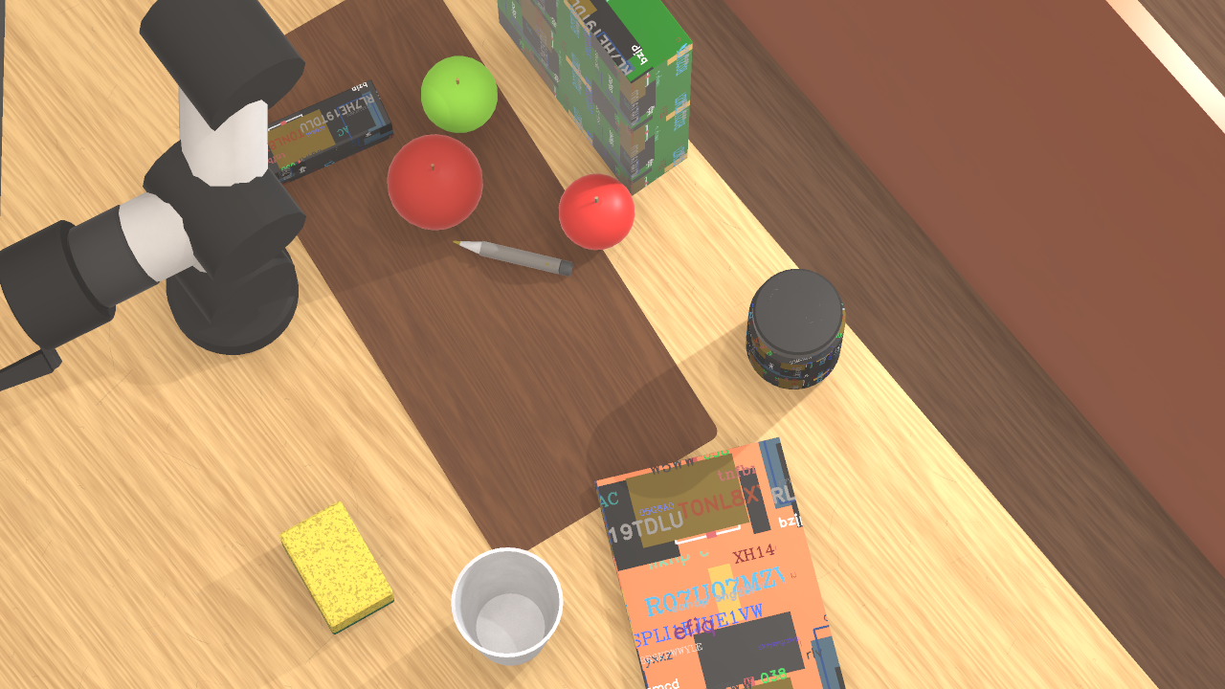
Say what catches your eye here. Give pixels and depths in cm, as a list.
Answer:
- sponge (337, 567): 346.8 cm
- marker (519, 256): 355.8 cm

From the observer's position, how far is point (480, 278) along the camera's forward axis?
11.701 ft

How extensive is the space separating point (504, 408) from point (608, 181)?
8.12 inches

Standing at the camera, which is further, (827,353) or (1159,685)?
(1159,685)

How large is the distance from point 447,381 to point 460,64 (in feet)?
0.866

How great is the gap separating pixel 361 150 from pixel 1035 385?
41.37 inches

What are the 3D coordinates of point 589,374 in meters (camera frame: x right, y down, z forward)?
(-0.019, 0.025, 3.544)

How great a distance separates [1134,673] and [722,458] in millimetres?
379

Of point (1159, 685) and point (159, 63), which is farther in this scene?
point (1159, 685)

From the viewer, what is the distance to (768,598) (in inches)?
137.14

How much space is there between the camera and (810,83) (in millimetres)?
4435

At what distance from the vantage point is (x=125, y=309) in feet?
11.686

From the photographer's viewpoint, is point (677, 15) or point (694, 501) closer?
point (694, 501)

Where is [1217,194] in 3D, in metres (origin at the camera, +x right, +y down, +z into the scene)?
(0.504, -0.125, 3.557)

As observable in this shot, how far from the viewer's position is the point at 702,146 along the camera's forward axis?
14.655 ft

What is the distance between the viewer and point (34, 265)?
10.157 feet

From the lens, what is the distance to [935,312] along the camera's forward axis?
4419 mm

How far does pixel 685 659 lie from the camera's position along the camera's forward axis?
3.470 meters
